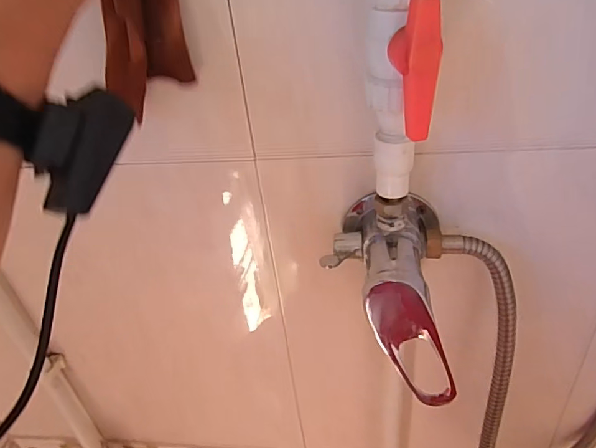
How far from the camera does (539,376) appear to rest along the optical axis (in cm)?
49.7

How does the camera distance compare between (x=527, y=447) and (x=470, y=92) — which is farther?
(x=527, y=447)

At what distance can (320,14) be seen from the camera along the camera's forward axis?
1.028 feet

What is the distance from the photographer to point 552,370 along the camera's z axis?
1.600ft

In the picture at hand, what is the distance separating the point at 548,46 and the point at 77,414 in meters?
0.656

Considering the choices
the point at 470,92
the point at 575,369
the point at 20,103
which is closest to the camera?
the point at 20,103

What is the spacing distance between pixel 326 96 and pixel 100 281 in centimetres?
30.7

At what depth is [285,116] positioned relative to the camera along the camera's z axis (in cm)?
35.6

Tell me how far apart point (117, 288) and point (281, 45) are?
30.9cm

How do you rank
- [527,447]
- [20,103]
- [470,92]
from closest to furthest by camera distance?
1. [20,103]
2. [470,92]
3. [527,447]

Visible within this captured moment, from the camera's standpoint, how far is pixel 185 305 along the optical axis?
49.7cm

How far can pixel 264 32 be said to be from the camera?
0.323 metres

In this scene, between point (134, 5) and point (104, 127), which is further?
point (134, 5)

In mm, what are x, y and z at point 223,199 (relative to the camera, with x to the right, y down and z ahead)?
(-66, -21, 406)

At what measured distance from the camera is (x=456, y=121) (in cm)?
34.5

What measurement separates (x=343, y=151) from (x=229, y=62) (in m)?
0.107

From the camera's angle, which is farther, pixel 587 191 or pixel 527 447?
pixel 527 447

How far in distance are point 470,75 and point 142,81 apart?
232 millimetres

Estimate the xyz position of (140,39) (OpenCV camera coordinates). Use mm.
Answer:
(-106, -124, 313)

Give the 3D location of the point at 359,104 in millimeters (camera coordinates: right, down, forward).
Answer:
(45, -86, 335)

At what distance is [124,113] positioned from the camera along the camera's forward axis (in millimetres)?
256

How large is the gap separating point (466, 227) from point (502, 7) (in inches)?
6.78

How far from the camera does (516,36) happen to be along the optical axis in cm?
30.8
